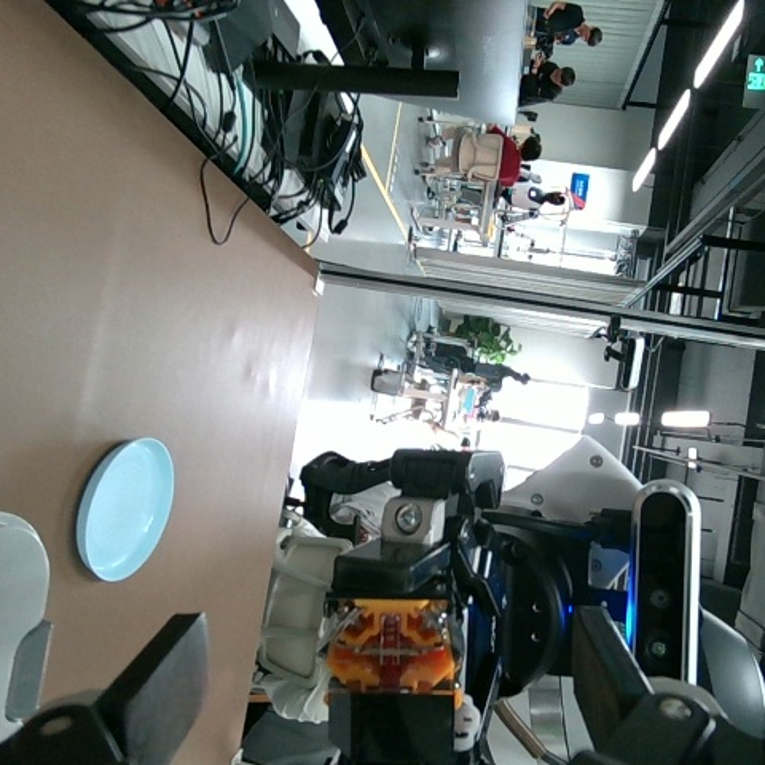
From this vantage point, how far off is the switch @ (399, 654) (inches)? Around 8.2in.
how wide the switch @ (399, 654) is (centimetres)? Close to 4.2cm.
